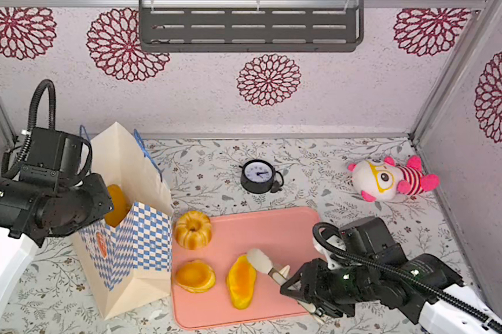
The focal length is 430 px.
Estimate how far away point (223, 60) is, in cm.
110.4
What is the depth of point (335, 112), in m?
1.24
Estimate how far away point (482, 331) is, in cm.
48.6
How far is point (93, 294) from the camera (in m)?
0.92
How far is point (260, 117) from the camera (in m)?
1.25
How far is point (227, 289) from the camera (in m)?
0.92
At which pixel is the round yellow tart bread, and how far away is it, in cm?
(195, 276), 90.7 cm
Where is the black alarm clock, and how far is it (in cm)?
(258, 176), 111.5 cm
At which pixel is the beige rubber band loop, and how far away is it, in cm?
(2, 331), 85.6 cm
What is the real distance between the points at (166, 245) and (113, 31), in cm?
55.1
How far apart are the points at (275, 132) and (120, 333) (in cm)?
71.6
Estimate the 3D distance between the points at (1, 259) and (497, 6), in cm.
110.2
